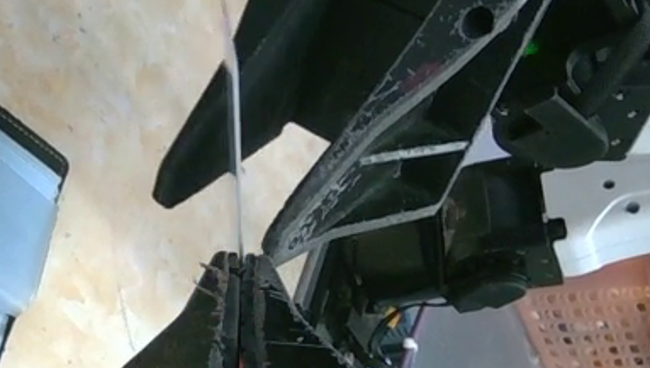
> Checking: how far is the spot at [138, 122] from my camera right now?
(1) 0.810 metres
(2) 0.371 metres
(2) 0.371 metres
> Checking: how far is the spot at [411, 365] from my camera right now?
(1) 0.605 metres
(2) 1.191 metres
(1) 0.605 metres
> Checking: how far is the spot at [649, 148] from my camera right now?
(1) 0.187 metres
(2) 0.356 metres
(2) 0.356 metres
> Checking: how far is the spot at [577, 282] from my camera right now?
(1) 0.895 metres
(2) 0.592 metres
(1) 0.895 metres
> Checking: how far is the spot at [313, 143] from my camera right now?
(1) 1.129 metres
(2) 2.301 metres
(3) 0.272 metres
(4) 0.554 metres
(4) 0.554 metres
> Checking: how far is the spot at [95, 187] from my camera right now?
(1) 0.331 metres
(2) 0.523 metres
(1) 0.331 metres
